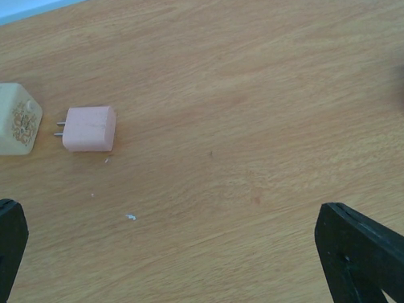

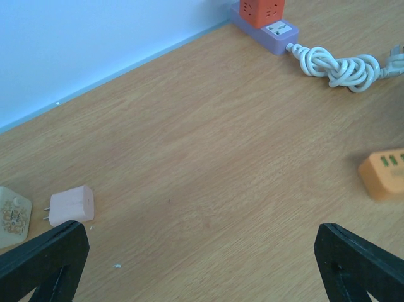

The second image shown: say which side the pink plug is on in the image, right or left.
Left.

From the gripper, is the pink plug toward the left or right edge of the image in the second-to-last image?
Left.

